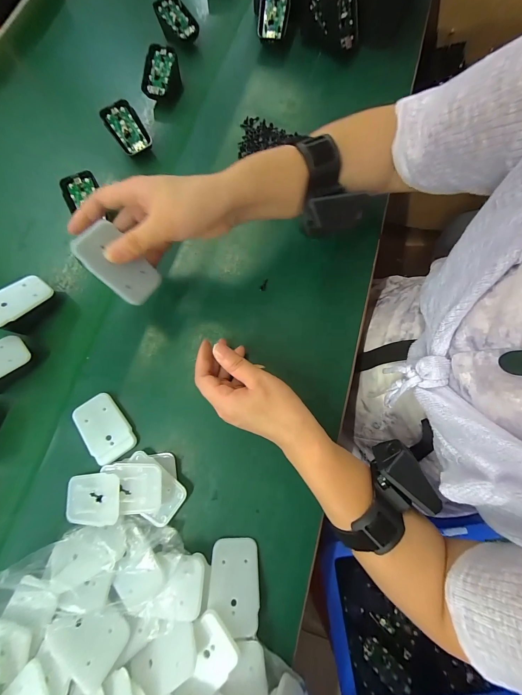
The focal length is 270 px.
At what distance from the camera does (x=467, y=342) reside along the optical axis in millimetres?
207

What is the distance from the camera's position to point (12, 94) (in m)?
0.492

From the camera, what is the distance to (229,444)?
0.307m

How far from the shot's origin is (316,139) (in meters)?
0.243

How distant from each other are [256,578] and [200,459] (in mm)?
119

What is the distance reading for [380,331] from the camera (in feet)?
1.127

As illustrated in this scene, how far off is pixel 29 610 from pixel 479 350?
0.433m

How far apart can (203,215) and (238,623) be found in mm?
352

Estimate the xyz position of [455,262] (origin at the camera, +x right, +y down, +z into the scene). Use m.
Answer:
(0.176, -0.077, 0.241)

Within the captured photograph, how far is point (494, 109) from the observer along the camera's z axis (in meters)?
0.187

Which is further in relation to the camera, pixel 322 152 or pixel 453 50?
pixel 453 50

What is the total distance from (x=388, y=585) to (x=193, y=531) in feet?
0.597

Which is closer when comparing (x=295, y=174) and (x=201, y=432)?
(x=295, y=174)

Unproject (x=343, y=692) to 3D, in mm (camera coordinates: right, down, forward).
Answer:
(99, 420, 326)

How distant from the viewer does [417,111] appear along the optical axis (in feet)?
0.767

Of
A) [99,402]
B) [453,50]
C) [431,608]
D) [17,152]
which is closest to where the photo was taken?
[431,608]

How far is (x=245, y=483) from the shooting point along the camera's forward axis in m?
0.285

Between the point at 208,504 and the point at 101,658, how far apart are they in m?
0.130

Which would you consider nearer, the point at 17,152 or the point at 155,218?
the point at 155,218

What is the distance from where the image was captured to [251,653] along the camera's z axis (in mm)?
225

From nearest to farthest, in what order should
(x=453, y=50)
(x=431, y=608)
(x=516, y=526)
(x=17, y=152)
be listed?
(x=516, y=526), (x=431, y=608), (x=17, y=152), (x=453, y=50)

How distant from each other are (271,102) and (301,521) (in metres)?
0.566

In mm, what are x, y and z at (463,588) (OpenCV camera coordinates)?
(149, 178, 197)
